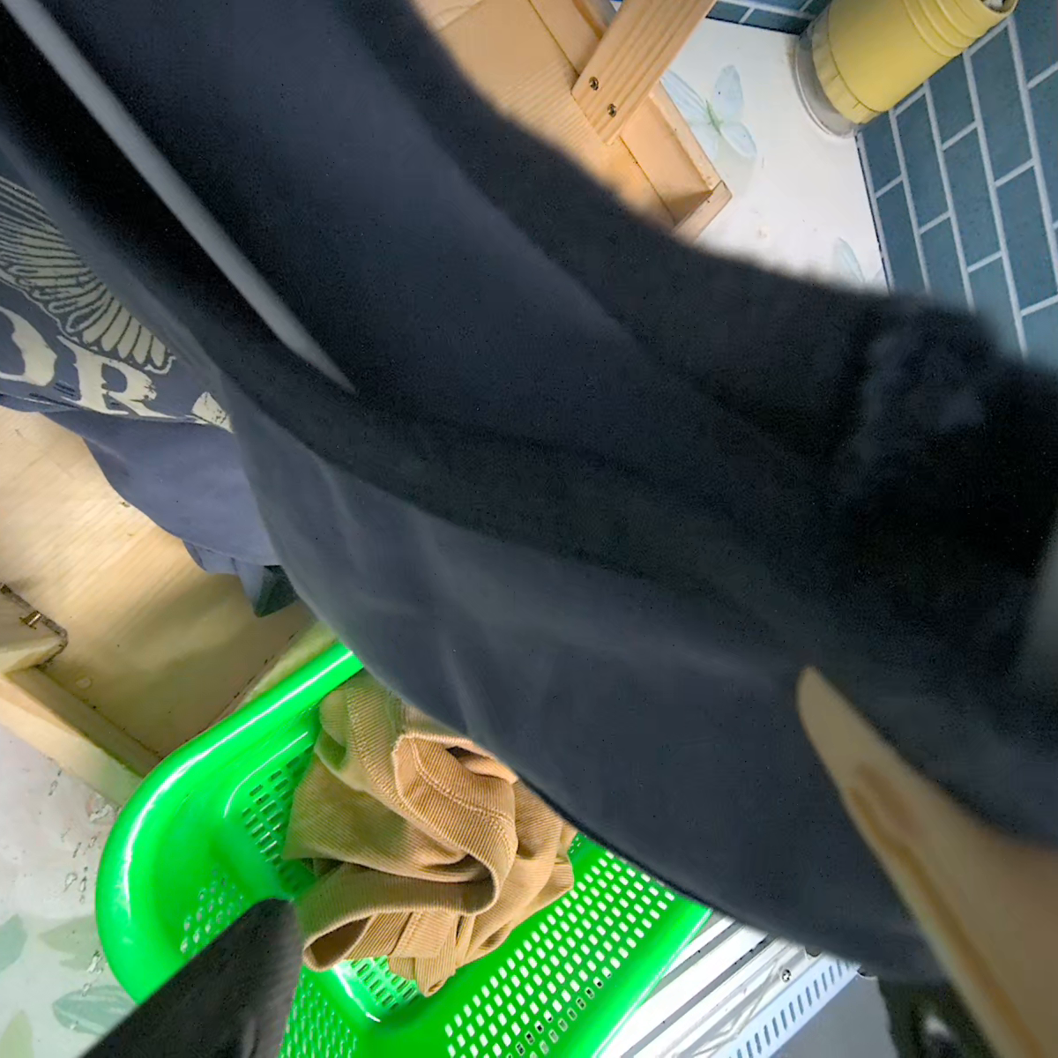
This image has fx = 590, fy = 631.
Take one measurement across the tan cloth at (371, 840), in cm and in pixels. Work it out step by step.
Physical span ≈ 15.0 cm
Edge pixels: (296, 793), (511, 929)
Span in pixels = sqrt((511 - 296)^2 + (929 - 793)^2) = 254 px
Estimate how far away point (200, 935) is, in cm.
28.2
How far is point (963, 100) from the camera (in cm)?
62.8
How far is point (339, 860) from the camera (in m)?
0.324
